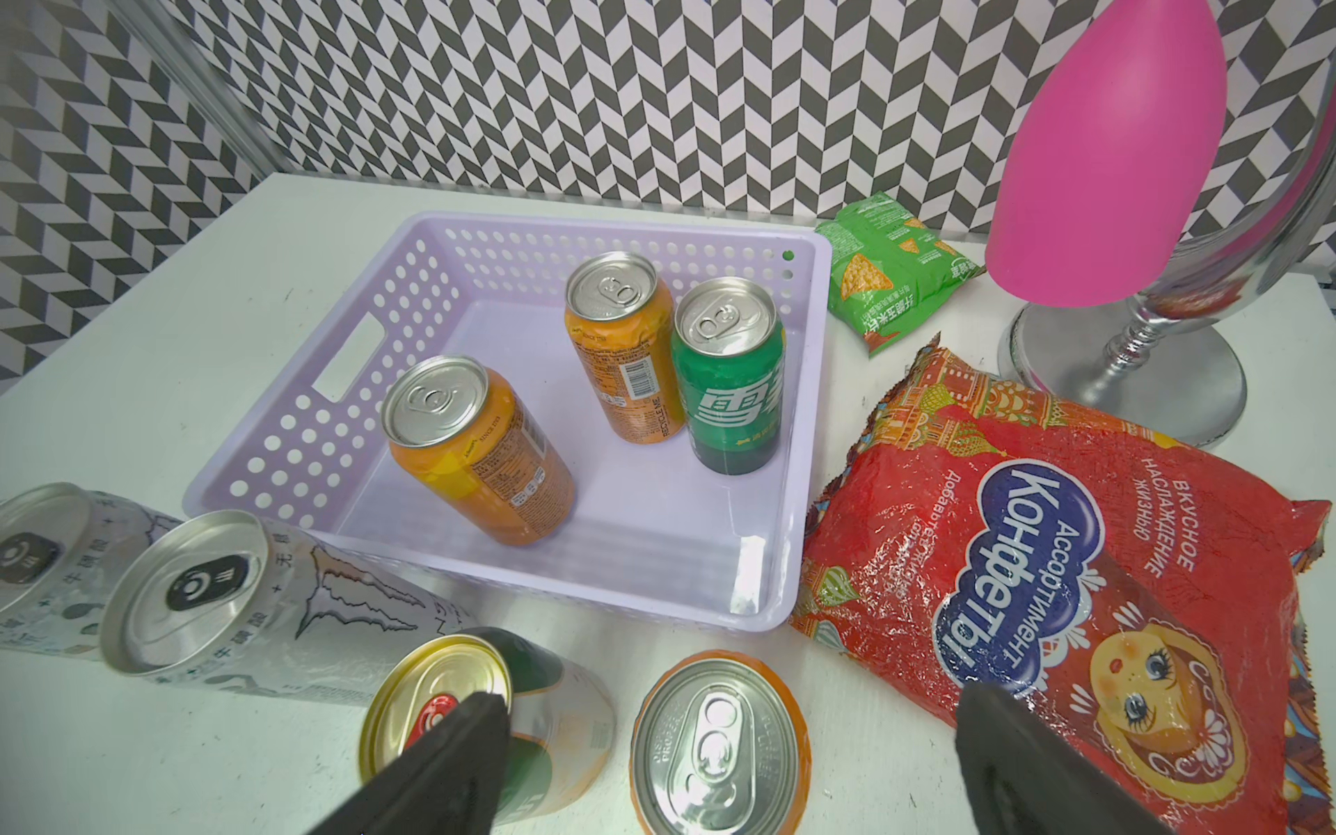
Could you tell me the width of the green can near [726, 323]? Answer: ~0.059 metres.
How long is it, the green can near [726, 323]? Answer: ~0.122 metres.
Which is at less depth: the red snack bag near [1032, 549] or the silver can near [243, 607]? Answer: The silver can.
